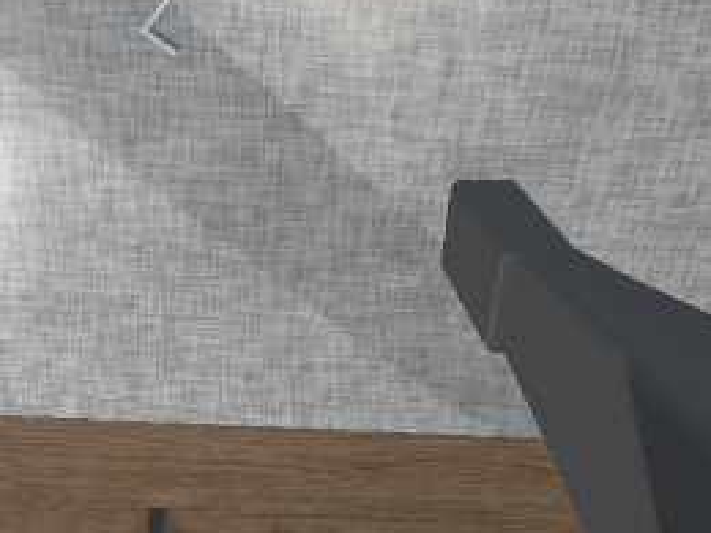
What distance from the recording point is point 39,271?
16.74 inches

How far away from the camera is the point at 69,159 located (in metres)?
0.392

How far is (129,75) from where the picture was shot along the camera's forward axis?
1.228 ft

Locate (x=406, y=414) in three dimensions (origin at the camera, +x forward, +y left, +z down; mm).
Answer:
(526, -25, 90)

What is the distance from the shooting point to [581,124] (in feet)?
1.439

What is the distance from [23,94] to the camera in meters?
0.368

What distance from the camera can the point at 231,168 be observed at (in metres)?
0.413

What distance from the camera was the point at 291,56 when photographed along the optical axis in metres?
0.386

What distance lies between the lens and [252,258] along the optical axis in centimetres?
44.6

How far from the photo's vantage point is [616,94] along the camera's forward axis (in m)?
0.433
